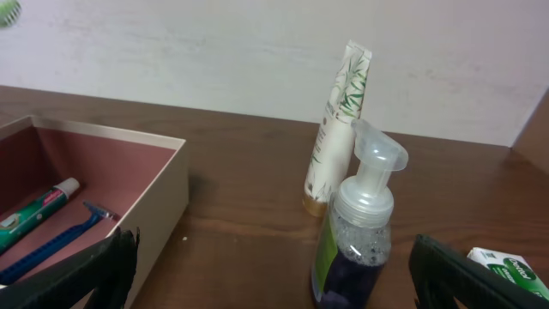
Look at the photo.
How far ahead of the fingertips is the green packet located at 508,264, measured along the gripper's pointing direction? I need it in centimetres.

14.1 centimetres.

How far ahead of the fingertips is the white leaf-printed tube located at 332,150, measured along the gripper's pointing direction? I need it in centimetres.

21.0 centimetres.

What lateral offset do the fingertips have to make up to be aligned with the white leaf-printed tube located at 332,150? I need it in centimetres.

Right by 6.5 centimetres.

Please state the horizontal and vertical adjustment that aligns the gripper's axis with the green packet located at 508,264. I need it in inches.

Right by 9.5 inches, down by 5.9 inches.

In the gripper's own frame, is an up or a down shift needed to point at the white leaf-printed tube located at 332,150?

Down.

